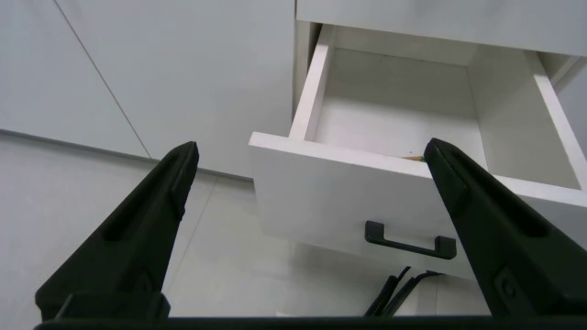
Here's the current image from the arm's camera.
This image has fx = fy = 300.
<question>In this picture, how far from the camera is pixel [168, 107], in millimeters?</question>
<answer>About 584 millimeters.</answer>
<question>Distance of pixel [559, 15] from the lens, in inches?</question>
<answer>About 13.1 inches.</answer>
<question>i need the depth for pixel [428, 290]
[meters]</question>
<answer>About 0.709 meters.</answer>
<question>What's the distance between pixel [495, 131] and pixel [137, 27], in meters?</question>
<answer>About 0.584 meters.</answer>
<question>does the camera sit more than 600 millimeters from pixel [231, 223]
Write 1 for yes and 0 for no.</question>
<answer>1</answer>
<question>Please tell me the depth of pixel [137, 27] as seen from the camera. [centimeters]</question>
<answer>About 46.7 centimeters.</answer>
